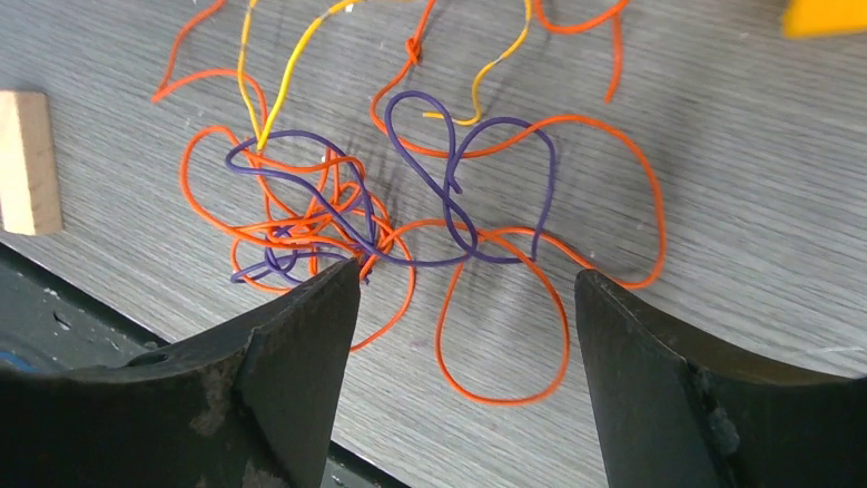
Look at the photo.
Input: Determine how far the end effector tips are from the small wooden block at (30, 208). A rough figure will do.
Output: about 26 centimeters
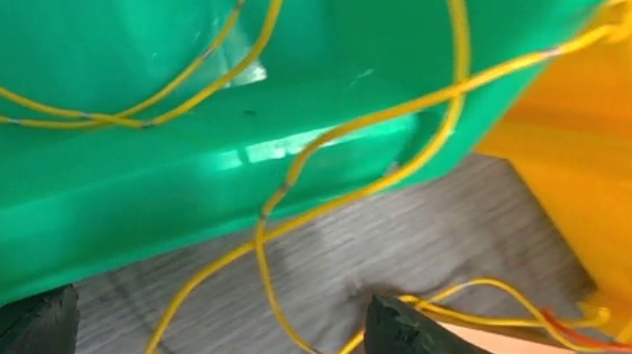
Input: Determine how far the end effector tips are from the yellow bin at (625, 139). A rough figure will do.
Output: about 9 centimeters
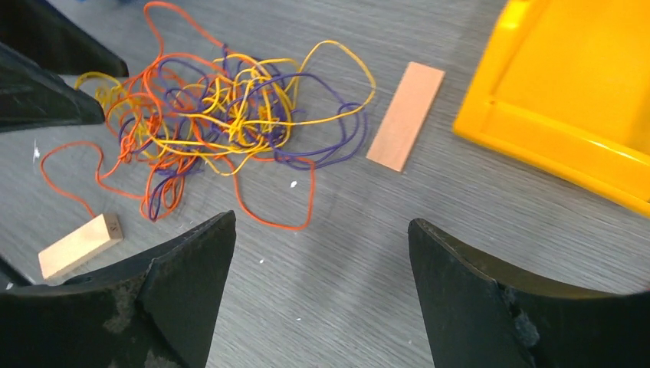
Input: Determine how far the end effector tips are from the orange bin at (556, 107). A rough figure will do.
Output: about 18 centimeters
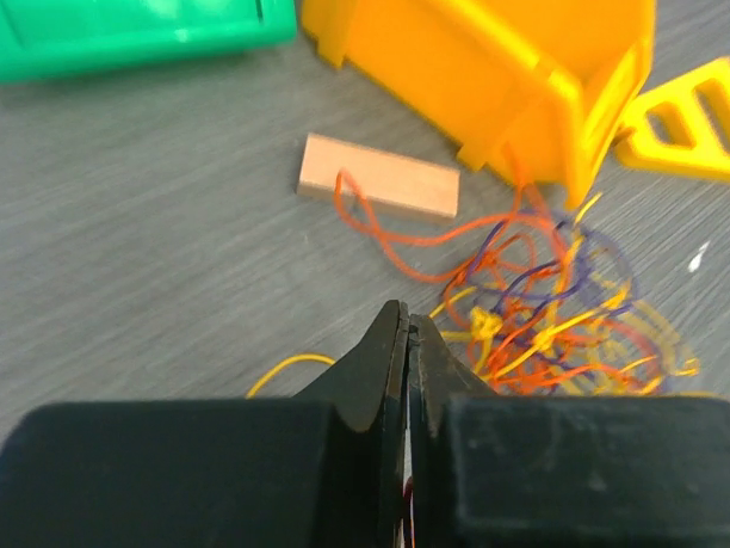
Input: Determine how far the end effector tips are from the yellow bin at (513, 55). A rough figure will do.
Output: about 12 centimeters
